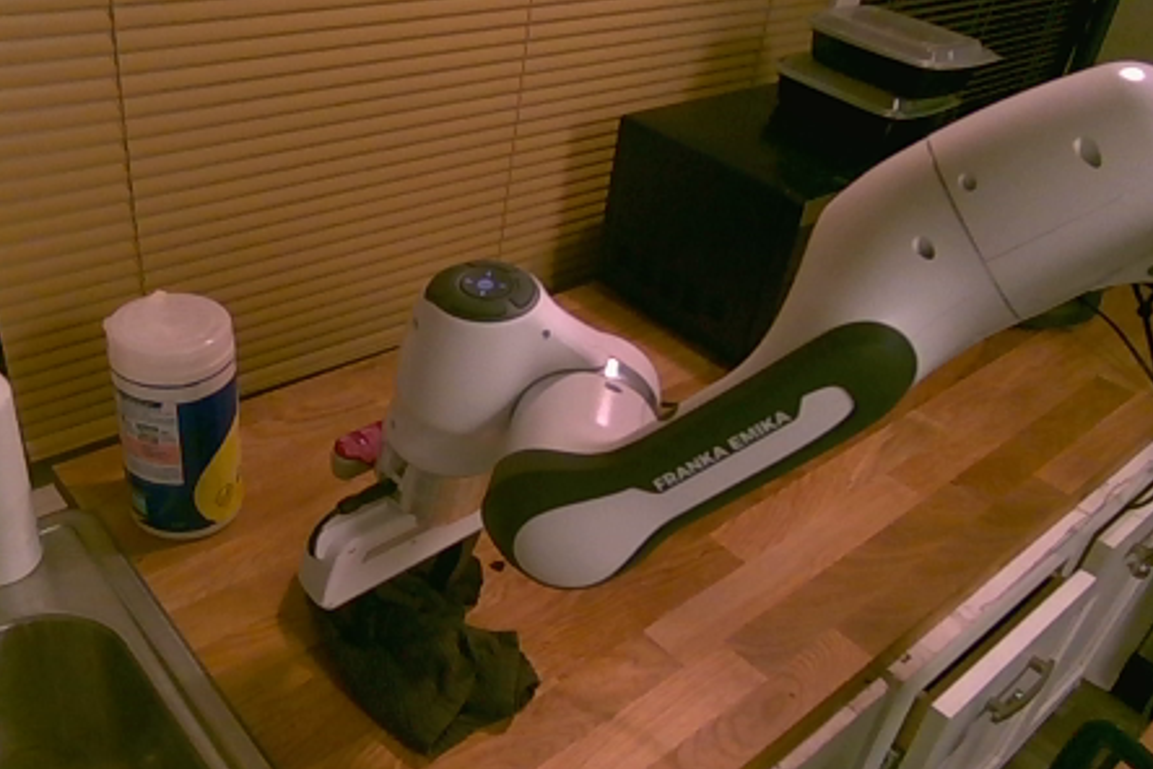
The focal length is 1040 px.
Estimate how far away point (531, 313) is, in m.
0.633
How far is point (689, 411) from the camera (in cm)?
56.0
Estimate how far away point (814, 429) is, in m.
0.544
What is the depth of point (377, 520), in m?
0.718
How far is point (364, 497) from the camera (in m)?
0.710
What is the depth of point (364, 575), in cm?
74.5
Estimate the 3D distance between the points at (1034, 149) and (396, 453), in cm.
41.4
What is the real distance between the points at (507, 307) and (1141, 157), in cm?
32.8
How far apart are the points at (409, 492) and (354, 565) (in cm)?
6.6
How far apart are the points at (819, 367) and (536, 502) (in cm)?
17.0
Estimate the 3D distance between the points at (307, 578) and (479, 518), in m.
0.146
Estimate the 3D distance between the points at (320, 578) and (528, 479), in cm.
21.0
